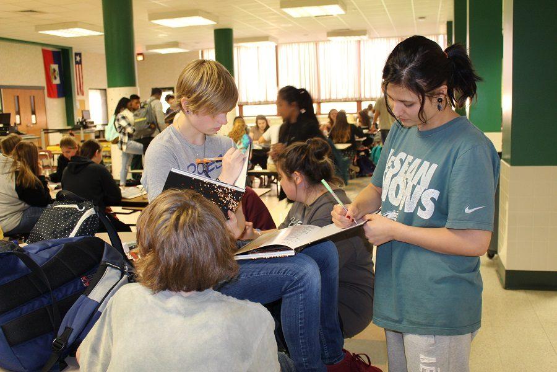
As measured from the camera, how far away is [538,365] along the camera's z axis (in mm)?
2615

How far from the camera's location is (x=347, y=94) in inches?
663

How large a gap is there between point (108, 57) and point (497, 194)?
7.13 meters

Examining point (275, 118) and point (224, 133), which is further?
point (275, 118)

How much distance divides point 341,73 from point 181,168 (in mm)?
15610

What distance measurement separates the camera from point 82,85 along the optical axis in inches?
671

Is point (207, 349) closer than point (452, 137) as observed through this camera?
Yes

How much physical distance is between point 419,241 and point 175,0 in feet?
30.7

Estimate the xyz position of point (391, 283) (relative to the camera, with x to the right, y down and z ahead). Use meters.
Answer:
(0.34, 0.29, 1.55)

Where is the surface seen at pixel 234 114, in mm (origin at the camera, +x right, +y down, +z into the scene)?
(-1331, -2150, 15359)

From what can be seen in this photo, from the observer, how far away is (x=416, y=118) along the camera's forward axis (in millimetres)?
1419

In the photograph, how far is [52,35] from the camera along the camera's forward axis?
13.2 meters

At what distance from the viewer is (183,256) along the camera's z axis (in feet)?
3.79

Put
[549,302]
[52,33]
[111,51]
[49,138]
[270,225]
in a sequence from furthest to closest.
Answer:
[49,138] > [52,33] > [111,51] > [549,302] > [270,225]

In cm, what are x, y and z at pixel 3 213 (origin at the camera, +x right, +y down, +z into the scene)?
(-223, 22, 413)

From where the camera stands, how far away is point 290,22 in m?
12.6

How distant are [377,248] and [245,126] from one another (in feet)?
24.3

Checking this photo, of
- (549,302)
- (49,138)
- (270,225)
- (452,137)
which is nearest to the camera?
(452,137)

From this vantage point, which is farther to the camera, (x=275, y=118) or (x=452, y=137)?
(x=275, y=118)

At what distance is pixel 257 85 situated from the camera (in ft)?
58.6

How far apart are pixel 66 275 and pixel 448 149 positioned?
4.04 ft

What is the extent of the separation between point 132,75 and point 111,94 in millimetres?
521

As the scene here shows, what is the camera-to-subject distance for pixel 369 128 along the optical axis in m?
13.0
